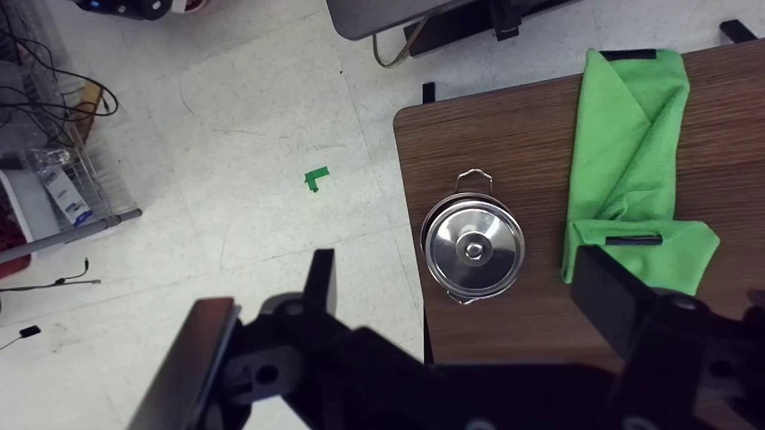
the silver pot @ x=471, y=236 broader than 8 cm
Yes.
